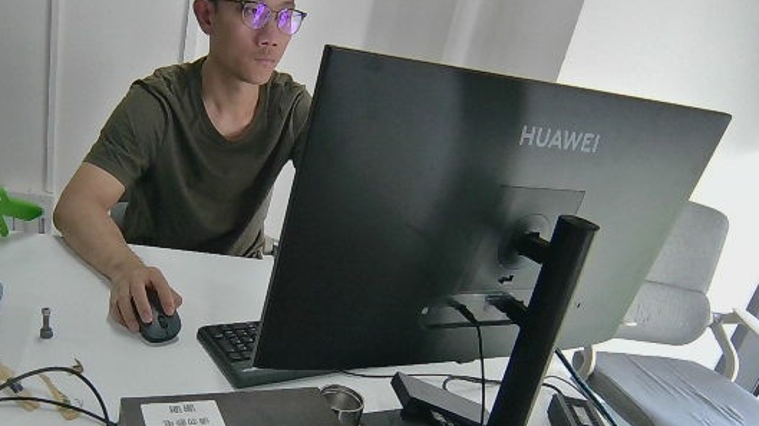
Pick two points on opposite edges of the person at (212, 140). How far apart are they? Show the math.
True span ~ 35.1 cm
Edge pixels: (127, 91), (276, 177)
Span in the image = sqrt((276 - 127)**2 + (177 - 91)**2) = 172 px
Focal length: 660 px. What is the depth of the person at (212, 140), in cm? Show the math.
Distance from the camera = focal length * true span / span in the image = 660 * 35.1 / 172 = 134.7 cm
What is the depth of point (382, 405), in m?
0.894
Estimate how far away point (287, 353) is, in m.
0.666
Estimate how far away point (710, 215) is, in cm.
185.6
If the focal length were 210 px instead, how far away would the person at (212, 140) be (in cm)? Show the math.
Distance from the camera = focal length * true span / span in the image = 210 * 35.1 / 172 = 42.9 cm
